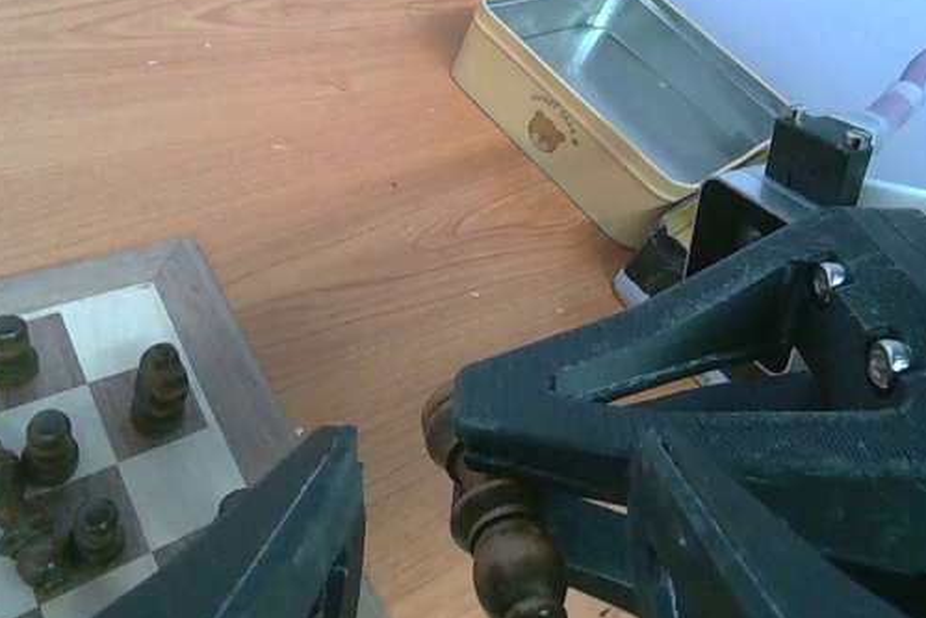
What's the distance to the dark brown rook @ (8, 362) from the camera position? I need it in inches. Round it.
approx. 9 in
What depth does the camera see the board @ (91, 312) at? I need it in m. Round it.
approx. 0.26 m
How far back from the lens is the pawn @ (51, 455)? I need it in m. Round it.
approx. 0.21 m
